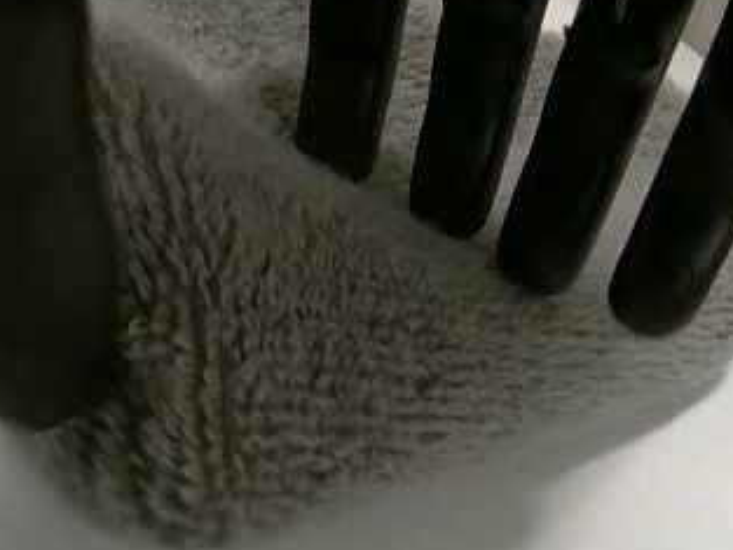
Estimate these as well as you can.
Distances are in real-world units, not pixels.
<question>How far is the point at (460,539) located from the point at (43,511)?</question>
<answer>Around 2.7 inches</answer>
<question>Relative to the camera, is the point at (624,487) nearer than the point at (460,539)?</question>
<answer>No</answer>
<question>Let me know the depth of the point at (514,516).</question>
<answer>Around 6.4 inches</answer>
